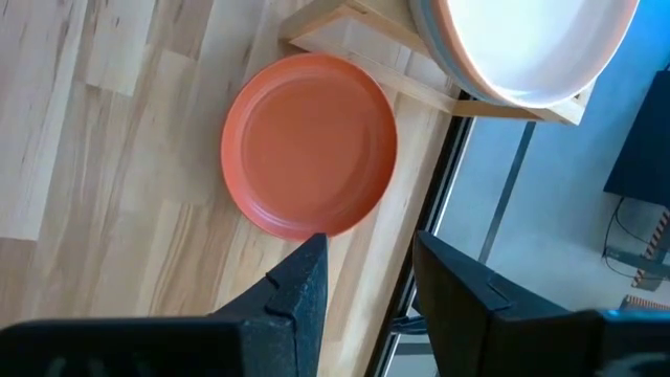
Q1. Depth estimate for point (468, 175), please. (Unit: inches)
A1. 66.0

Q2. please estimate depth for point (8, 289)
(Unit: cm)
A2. 29.5

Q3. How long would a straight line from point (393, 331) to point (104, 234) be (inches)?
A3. 15.0

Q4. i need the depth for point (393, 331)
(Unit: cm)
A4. 49.0

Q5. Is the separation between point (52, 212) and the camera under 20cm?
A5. No

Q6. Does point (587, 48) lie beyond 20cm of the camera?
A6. Yes

